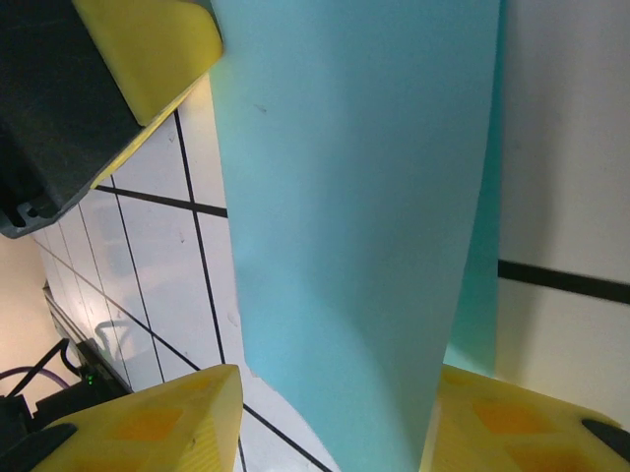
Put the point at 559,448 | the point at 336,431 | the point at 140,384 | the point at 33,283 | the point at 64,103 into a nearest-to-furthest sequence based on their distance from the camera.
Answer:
the point at 559,448 → the point at 64,103 → the point at 336,431 → the point at 140,384 → the point at 33,283

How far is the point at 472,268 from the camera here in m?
0.085

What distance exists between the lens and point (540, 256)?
74 mm

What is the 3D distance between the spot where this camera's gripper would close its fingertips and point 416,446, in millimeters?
25

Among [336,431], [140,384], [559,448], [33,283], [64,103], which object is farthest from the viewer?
[33,283]

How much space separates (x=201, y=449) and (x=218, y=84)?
0.363ft

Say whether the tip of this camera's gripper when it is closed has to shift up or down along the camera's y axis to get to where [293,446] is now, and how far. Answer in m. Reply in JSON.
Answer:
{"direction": "down", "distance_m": 0.055}

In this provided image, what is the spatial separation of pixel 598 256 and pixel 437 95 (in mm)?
42

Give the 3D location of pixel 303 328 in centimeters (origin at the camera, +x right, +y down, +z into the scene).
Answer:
(-0.4, 3.1, 13.4)

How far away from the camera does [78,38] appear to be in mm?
94

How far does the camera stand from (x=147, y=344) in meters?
0.286

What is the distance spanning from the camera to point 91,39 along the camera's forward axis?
9.5 cm

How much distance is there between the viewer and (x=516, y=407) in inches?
2.70

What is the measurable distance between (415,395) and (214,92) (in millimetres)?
113

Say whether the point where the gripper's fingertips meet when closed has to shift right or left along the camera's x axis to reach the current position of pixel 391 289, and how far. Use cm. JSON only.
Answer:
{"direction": "right", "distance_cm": 1.8}

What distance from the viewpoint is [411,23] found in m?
0.078

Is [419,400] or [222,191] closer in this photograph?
[419,400]

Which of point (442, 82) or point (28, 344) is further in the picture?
point (28, 344)

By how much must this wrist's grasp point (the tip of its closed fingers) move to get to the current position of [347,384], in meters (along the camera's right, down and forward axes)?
(0.009, 0.012, 0.031)

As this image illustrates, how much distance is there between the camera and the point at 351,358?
0.119 m

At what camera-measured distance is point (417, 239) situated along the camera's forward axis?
0.297 ft

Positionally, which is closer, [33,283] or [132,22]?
[132,22]

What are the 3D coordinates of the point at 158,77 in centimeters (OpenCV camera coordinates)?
(-4.2, -4.4, 10.5)

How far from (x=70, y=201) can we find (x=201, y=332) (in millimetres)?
113

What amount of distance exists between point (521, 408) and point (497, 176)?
4.3 cm

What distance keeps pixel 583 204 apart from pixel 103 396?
46.3cm

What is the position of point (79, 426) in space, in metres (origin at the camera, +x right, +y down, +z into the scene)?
(-0.040, 0.031, 0.065)
